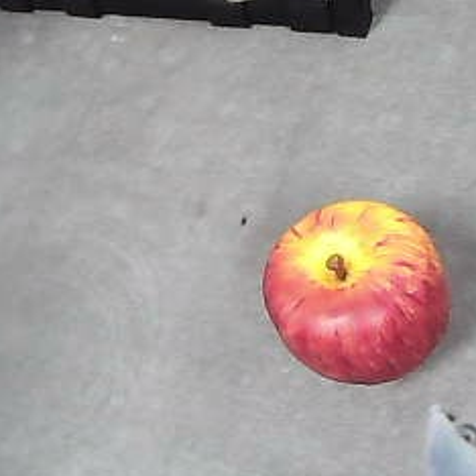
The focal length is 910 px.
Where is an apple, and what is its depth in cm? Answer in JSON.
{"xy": [354, 291], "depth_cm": 35.0}
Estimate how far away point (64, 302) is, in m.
0.475
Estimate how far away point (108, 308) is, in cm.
46.2
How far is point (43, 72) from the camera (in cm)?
55.7
